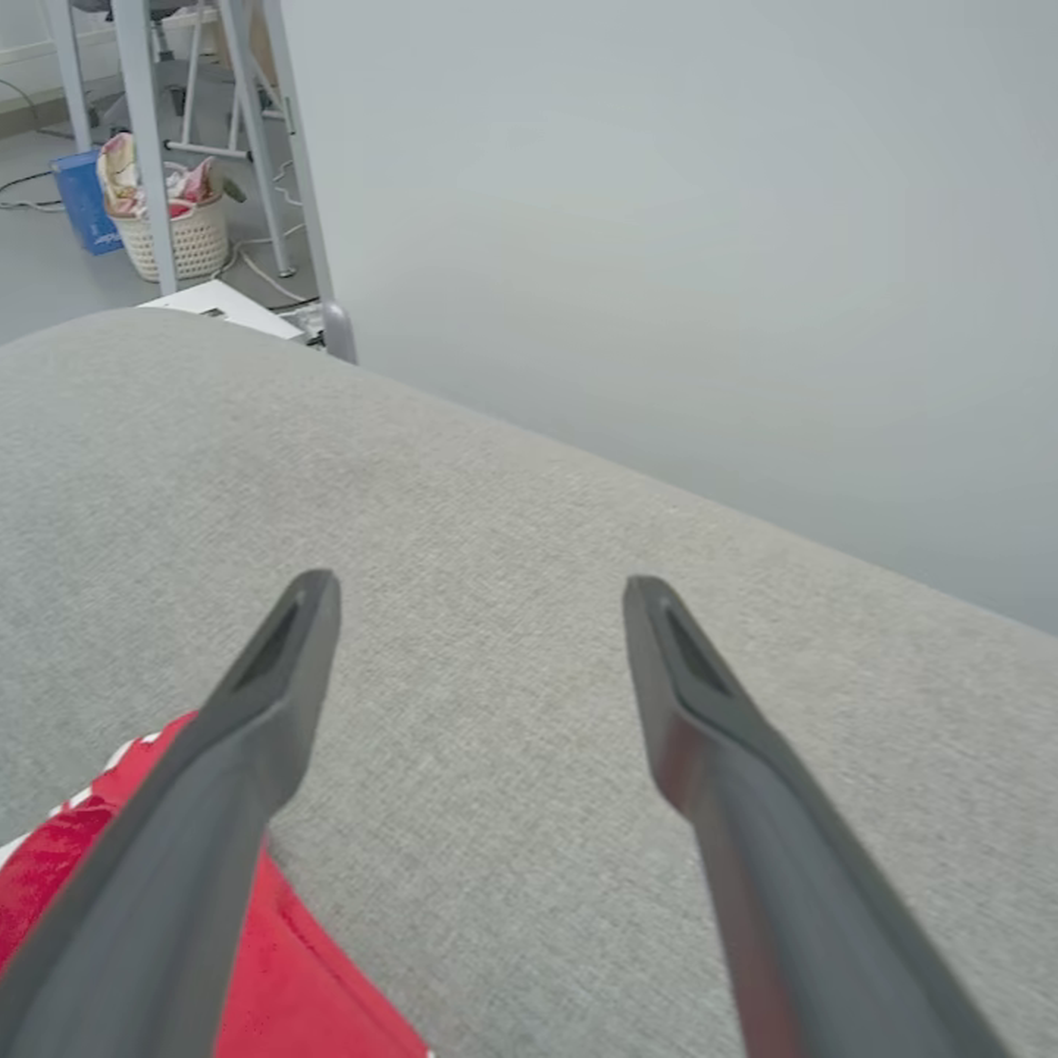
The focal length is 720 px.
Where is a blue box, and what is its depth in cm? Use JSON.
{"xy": [75, 171], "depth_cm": 166.8}
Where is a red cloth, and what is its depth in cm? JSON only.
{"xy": [310, 1008], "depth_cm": 18.8}
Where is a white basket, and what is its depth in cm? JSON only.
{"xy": [199, 229], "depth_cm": 152.1}
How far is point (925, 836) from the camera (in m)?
0.239
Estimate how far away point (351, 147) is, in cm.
69.2
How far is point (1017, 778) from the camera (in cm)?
25.6
